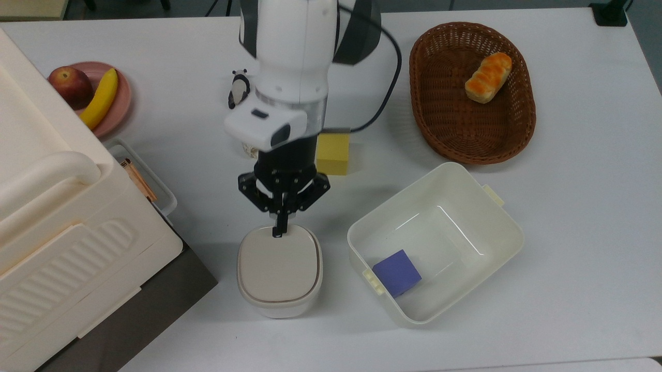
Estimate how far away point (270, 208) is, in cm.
64.9
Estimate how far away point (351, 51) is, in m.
0.59
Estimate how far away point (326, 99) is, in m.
0.54
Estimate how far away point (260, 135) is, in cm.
49.7
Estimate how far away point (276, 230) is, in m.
0.67
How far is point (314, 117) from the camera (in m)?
0.54
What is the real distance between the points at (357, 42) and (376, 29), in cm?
2.9
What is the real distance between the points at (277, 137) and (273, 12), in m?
0.13
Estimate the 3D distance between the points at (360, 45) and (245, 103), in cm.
16.9
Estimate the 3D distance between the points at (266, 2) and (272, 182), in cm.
22.7
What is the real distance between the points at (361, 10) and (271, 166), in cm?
22.1
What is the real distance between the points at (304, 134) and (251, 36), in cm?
12.9
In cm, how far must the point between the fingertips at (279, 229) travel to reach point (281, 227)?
1.2
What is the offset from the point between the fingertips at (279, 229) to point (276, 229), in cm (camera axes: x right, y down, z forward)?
-0.2, -0.1, -1.6
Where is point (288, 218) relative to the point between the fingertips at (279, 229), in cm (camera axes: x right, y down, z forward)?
1.5, -1.7, -1.9
